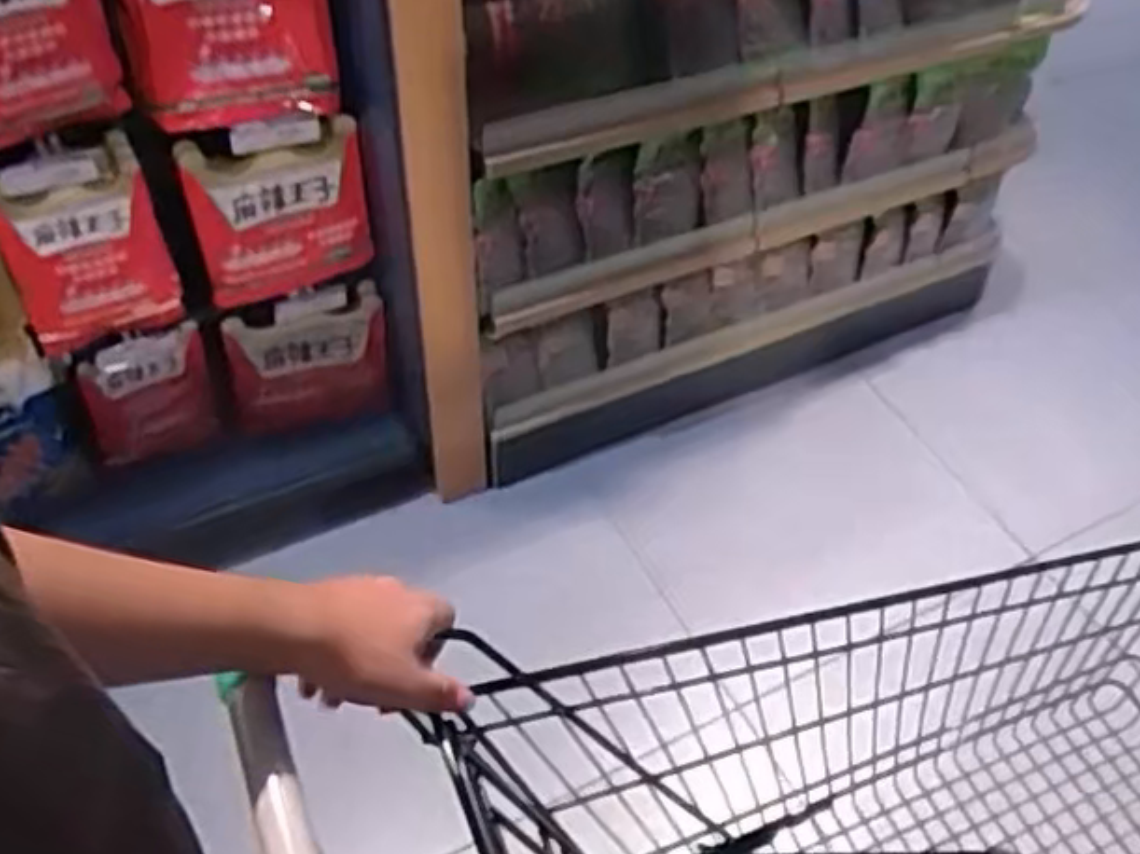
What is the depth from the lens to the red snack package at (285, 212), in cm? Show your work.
Edges: (191, 225), (366, 190)
Actual size across the view ≈ 25.2 cm
Size in pixels = √((366 - 191)² + (225 - 190)²) = 178 px
Focal length ≈ 1130 px
Distance = focal length × actual size / size in pixels = 1130 × 25.2 / 178 = 160.0 cm
